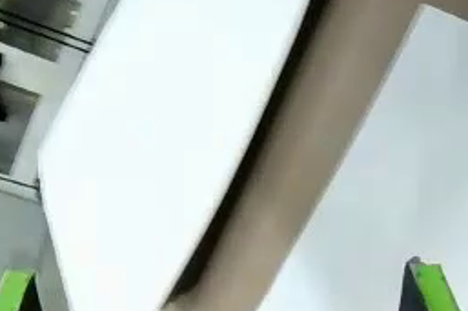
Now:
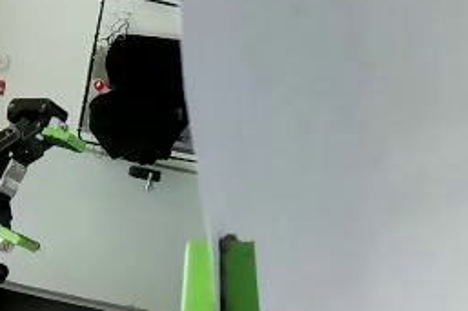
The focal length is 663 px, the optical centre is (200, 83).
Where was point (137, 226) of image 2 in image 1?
out of view
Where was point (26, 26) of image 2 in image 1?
out of view
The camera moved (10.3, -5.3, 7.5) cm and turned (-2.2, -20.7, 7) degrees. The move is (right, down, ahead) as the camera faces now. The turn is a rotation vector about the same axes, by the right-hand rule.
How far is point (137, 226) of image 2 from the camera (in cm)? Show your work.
Match in image 1: out of view, so can't triangulate
Depth ≈ 407.0 cm
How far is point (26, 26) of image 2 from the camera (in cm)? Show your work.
Match in image 1: out of view, so can't triangulate
Depth ≈ 363.0 cm
